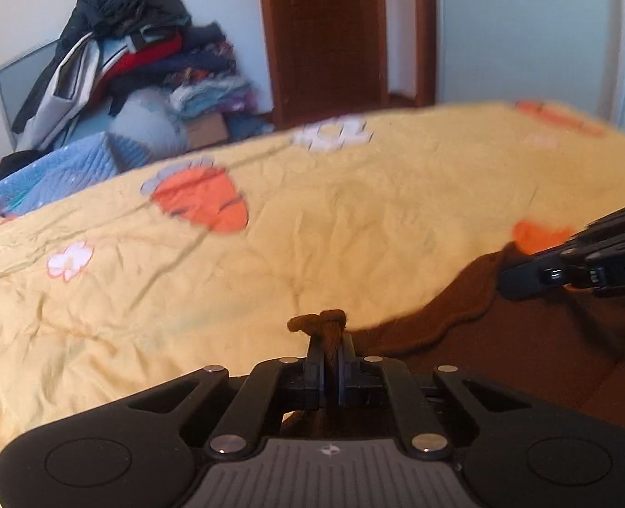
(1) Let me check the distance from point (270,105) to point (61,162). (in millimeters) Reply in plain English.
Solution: Somewhere around 1777 millimeters.
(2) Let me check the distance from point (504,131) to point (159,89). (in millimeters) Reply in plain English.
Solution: Somewhere around 1588 millimeters.
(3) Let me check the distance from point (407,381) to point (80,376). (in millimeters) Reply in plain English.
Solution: Somewhere around 199 millimeters.
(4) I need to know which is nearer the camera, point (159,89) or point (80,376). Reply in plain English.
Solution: Point (80,376) is nearer.
